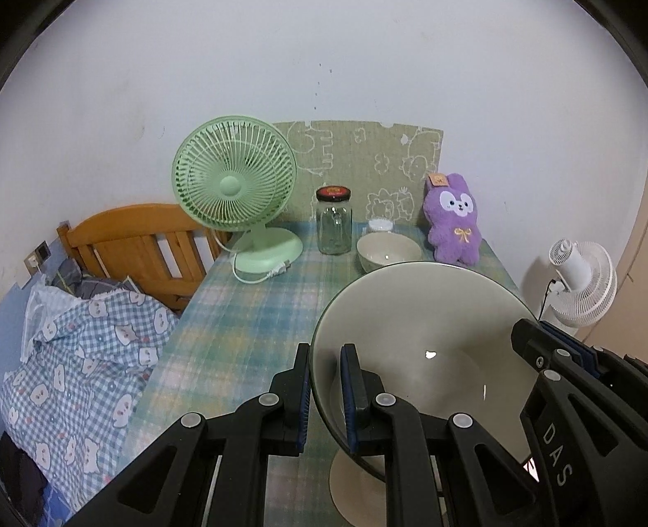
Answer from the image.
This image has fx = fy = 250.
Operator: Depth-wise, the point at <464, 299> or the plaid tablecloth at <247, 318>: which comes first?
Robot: the point at <464, 299>
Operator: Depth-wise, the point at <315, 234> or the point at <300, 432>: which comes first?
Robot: the point at <300, 432>
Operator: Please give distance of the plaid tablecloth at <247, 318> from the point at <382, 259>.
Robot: 28.5cm
